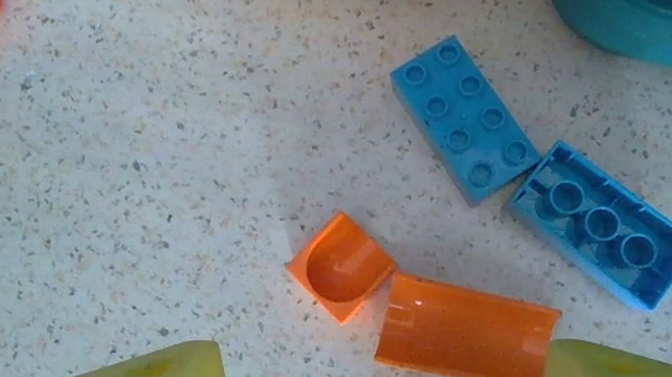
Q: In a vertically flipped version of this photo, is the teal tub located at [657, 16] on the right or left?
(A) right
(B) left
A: (A)
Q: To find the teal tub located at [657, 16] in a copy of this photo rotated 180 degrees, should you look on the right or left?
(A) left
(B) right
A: (A)
